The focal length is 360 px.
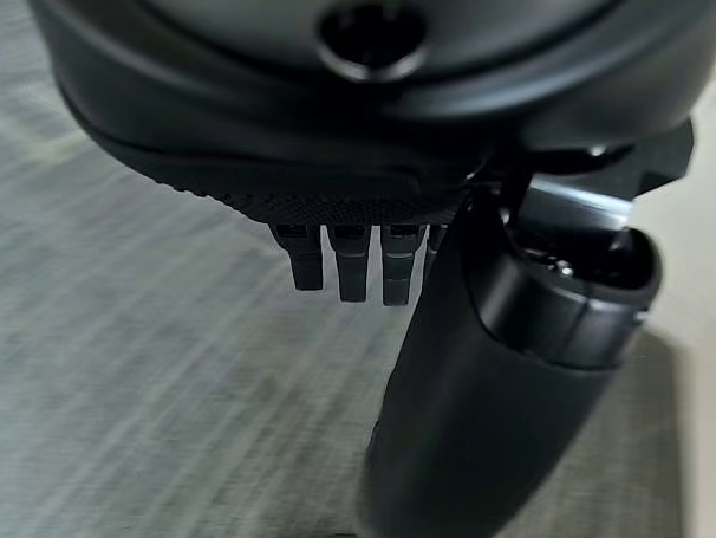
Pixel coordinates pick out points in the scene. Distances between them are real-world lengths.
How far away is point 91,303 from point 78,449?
0.23 metres

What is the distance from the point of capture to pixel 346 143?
5.1cm

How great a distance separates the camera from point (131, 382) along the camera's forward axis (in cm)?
56.5

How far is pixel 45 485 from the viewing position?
0.48m

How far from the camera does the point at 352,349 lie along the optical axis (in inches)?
26.03

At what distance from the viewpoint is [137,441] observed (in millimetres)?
526

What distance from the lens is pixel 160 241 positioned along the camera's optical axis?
2.317 feet

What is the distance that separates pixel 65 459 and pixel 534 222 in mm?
671

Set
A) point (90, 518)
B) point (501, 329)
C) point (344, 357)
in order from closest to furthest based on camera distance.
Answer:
point (501, 329) < point (90, 518) < point (344, 357)

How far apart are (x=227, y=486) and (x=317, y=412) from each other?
0.16 m

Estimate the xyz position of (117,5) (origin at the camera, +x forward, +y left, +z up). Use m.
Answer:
(0.044, 0.028, 0.031)

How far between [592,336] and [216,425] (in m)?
0.61

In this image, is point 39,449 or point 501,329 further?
point 39,449

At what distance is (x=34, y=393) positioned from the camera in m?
0.53

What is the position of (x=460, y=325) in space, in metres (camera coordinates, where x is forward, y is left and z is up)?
(0.060, -0.018, -0.010)

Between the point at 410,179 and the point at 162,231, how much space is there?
30.22 inches

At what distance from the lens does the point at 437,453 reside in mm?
69

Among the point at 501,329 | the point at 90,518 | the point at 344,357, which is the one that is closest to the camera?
the point at 501,329

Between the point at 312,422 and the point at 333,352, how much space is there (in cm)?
12.4

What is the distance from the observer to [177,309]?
0.64 meters

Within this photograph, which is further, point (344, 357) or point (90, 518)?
point (344, 357)

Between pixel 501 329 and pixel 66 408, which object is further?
pixel 66 408

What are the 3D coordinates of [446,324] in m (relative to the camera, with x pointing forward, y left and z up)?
(0.063, -0.016, -0.010)
